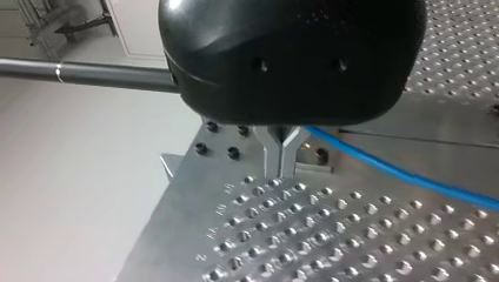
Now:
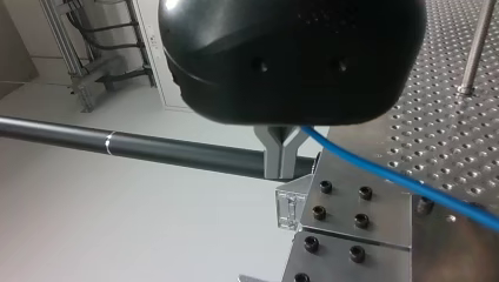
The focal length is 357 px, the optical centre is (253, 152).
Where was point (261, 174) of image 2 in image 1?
hidden
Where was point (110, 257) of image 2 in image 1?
[84, 199]
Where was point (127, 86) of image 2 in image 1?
[89, 36]
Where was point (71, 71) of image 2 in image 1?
[28, 22]
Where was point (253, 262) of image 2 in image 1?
hidden
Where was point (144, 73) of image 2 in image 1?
[104, 22]
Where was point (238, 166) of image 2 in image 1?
[170, 84]
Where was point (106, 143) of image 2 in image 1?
[57, 73]
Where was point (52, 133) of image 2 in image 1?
[6, 66]
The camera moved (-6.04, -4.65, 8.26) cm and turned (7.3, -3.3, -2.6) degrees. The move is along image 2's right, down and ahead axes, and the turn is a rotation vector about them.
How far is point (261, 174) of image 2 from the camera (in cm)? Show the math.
Same point in image 1: hidden, so can't triangulate
Depth by eye ≈ 37.6 cm
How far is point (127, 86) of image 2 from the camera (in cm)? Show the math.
Same point in image 1: (89, 36)
Lens distortion: small
Without the rotation = (89, 36) rotated by (-7.3, 3.3, 2.6) degrees = (122, 80)
Disparity in y = 80 - 86 = -6 px, too small to triangulate
Depth by eye ≈ 210.6 cm
